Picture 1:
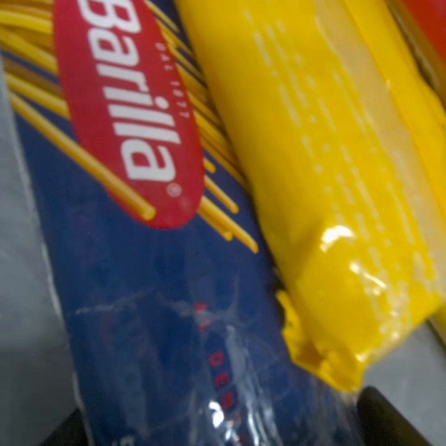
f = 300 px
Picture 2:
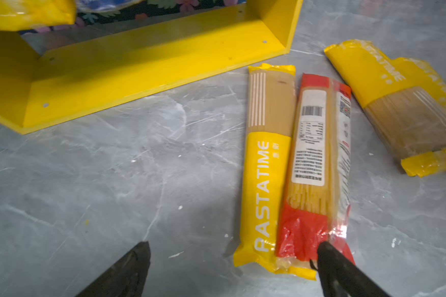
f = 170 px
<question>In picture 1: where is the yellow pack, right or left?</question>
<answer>Right</answer>
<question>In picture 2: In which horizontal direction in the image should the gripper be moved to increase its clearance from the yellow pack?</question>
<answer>Right</answer>
